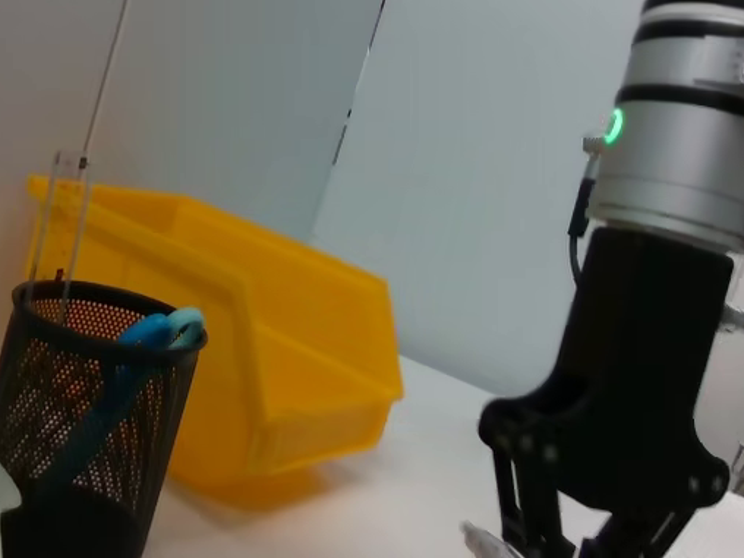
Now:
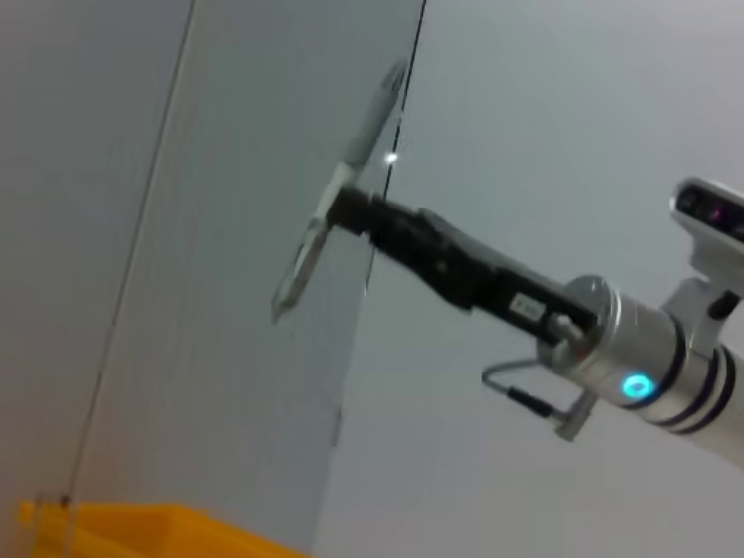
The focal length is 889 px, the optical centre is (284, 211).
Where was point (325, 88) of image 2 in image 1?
out of view
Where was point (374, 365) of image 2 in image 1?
[384, 84]
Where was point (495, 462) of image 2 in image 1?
[495, 185]
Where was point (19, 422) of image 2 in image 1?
[28, 97]
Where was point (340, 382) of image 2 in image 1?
[348, 100]
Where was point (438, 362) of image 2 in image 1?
[450, 85]
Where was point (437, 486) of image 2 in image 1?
[433, 205]
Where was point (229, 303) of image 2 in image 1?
[244, 1]
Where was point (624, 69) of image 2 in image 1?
out of view
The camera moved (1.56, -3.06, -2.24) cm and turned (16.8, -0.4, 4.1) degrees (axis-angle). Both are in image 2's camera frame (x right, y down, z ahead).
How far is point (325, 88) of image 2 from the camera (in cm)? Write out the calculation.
In image 1: out of view, so can't triangulate
Depth by eye: about 86.3 cm
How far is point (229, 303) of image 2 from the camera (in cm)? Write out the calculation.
In image 1: (244, 1)
Lens distortion: small
With the camera's turn undone = (244, 1) rotated by (-16.8, 0.4, -4.1) degrees = (246, 268)
Disparity in y = 268 - 303 = -35 px
Pixels from centre = 268 - 211 = 57 px
Depth = (focal length * move down - pixels from centre * move ahead) / disparity = (889 * (-3.06) - 57 * (-2.24)) / (-35) = (-2720.34 - (-127.68)) / (-35) = -2592.66 / (-35) = 74.1 cm
